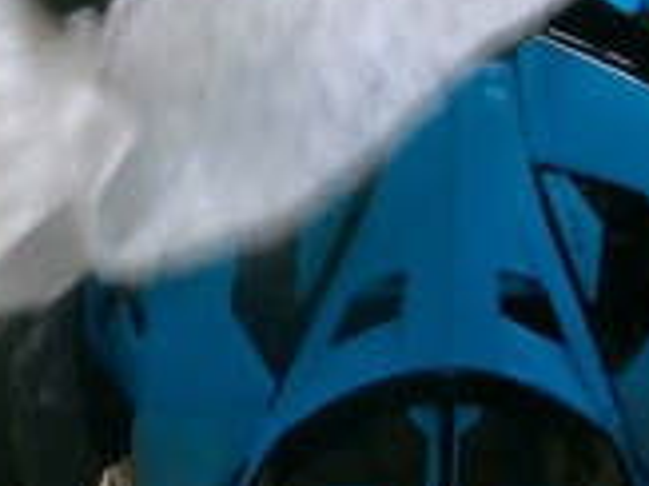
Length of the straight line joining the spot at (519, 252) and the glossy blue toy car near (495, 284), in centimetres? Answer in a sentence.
Measured point to point, the spot at (519, 252) and the glossy blue toy car near (495, 284) are 0.3 centimetres apart.
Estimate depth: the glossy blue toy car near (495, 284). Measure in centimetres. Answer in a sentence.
The distance between the lens and the glossy blue toy car near (495, 284) is 7.0 centimetres.
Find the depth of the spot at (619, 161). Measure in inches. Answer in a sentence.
The range from the camera to the spot at (619, 161) is 2.7 inches.
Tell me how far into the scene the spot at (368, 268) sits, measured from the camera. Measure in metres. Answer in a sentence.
Relative to the camera, the spot at (368, 268) sits at a depth of 0.070 metres.
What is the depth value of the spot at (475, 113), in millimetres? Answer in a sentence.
The distance between the lens and the spot at (475, 113) is 68 millimetres.
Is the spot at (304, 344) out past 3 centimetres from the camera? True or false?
True
